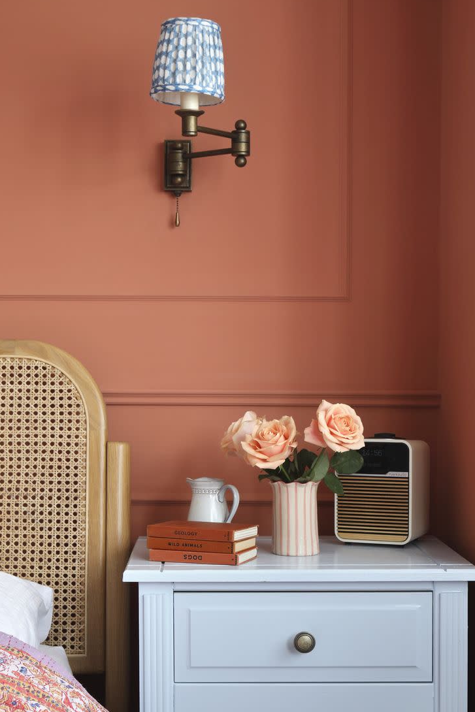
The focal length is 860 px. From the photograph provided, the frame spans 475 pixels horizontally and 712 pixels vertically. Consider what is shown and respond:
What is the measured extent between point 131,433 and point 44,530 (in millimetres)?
321

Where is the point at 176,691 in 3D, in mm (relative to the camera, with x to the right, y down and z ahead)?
(-120, 660, 1683)

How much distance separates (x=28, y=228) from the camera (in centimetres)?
213

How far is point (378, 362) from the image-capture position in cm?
213

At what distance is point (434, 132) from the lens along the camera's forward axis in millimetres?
2144

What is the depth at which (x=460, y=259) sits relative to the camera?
196 cm

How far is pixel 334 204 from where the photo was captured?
2.14m

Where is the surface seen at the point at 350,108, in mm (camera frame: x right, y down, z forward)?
(280, -615, 2139)

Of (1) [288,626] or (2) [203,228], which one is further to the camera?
(2) [203,228]

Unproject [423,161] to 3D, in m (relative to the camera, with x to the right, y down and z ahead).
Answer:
(0.46, -0.48, 2.14)

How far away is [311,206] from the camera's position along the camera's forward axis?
214 cm

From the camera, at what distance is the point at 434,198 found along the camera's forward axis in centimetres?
214

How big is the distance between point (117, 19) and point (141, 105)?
22cm

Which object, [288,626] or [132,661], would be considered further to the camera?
[132,661]

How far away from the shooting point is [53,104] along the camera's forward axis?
2.13 metres

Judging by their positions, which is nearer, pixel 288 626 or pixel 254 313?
pixel 288 626

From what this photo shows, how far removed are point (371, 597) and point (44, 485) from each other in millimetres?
776

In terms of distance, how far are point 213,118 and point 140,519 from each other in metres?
1.01

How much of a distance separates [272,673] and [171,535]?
336 mm

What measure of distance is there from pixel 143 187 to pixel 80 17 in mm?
447

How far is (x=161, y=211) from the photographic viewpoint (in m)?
2.13
